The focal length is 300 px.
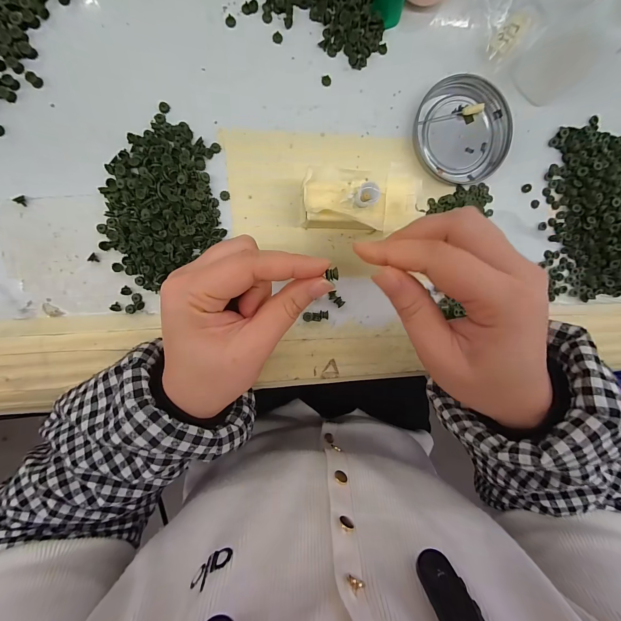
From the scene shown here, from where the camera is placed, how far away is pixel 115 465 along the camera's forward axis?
19.3 centimetres

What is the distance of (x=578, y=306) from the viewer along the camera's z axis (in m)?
0.273

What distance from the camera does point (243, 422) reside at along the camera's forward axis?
20.6 centimetres

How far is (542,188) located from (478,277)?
19.6 centimetres

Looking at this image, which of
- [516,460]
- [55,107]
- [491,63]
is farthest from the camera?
[491,63]

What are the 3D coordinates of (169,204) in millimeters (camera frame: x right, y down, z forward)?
(-100, -75, 214)

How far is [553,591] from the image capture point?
17.7 cm

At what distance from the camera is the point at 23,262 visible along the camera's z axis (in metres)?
0.220

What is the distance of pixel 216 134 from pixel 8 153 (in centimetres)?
14.2

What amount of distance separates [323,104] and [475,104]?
0.122 m

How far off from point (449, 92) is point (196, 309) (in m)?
0.253

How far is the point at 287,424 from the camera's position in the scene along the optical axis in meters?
0.363

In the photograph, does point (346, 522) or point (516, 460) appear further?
point (346, 522)

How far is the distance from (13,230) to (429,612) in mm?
356

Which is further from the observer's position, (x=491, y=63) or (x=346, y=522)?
(x=491, y=63)

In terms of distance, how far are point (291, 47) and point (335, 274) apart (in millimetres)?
185

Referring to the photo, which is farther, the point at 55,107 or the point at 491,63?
the point at 491,63

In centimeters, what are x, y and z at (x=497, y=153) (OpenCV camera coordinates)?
(15.4, -13.0, 25.0)

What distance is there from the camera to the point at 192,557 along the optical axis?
0.188m

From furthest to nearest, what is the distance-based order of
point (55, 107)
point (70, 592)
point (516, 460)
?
point (55, 107) → point (70, 592) → point (516, 460)

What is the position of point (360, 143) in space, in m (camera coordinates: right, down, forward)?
(0.040, -0.132, 0.239)

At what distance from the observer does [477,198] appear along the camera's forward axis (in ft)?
0.821

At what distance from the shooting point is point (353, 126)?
0.776 ft
